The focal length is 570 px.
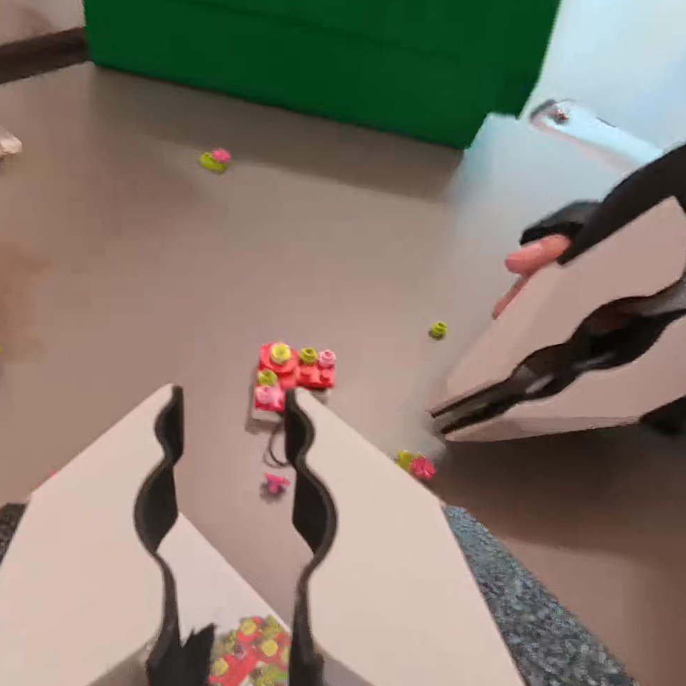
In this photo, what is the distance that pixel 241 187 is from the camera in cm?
34.3

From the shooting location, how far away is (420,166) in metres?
0.41

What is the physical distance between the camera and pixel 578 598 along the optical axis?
212mm

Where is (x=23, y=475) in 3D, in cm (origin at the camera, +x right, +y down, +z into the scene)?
(-11.6, 4.8, 18.1)

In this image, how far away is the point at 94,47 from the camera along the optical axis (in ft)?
1.30

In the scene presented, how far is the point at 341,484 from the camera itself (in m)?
0.10

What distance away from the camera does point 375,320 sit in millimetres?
291

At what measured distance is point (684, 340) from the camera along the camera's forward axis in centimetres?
22.2

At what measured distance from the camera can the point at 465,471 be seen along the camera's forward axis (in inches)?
9.42

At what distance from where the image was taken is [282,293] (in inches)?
11.33

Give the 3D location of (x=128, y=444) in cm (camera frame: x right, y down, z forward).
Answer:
(-4.2, 2.0, 10.2)
